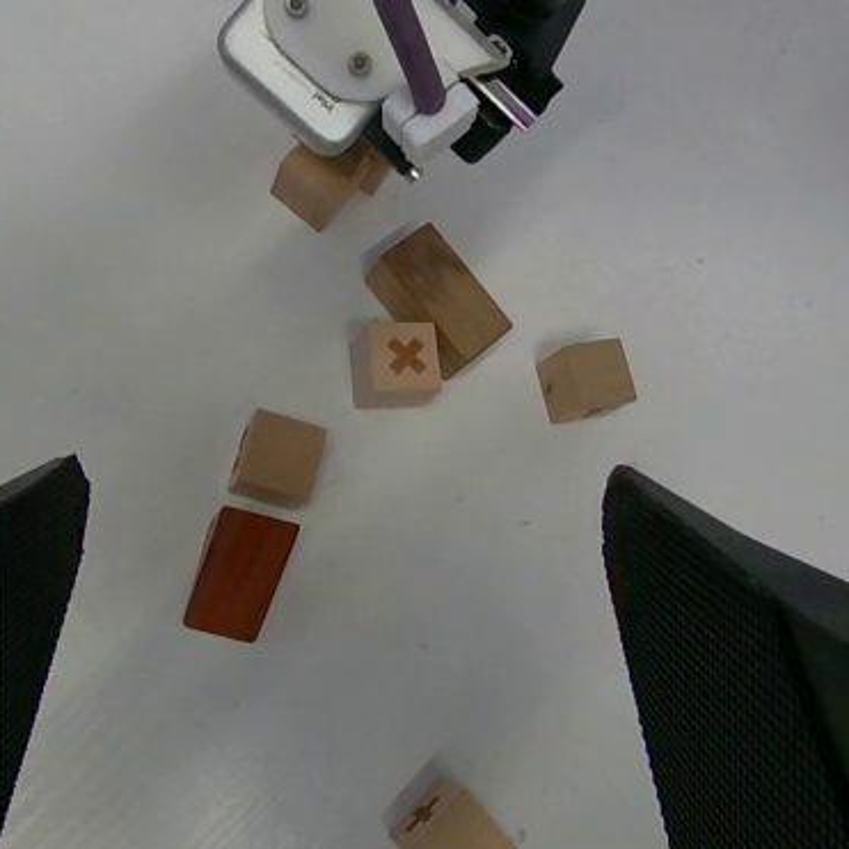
(1) Would the gripper be moving toward the dark oblong block at <440, 296> if it traveled left?
Solution: No.
(2) If I jog the gripper right, will it be heading toward the cross-marked cube at <399, 360>?
Solution: Yes.
(3) In a straight line, is the reddish-brown wedge more than 10 centimetres from where the gripper's fingertips are?
Solution: Yes.
(4) The dark oblong block at <440, 296> doesn't move. Which way, right or left, does the plain tan cube at <278, 456> need to travel in the image to reach it?
Solution: Right.
(5) In the frame, which way do you look from the dark oblong block at <440, 296> to find the plain tan cube at <278, 456>: down or up?
Solution: Down.
